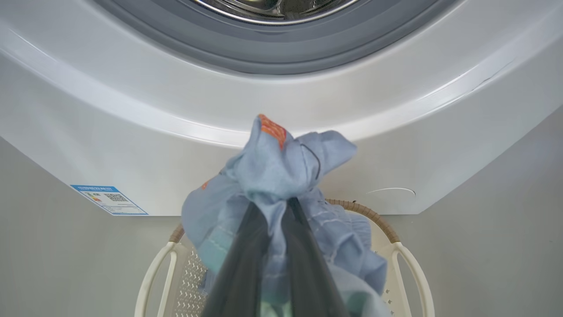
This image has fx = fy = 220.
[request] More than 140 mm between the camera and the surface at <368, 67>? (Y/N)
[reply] Y.
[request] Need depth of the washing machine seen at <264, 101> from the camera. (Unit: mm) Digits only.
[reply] 206
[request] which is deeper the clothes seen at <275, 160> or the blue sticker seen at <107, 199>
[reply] blue sticker
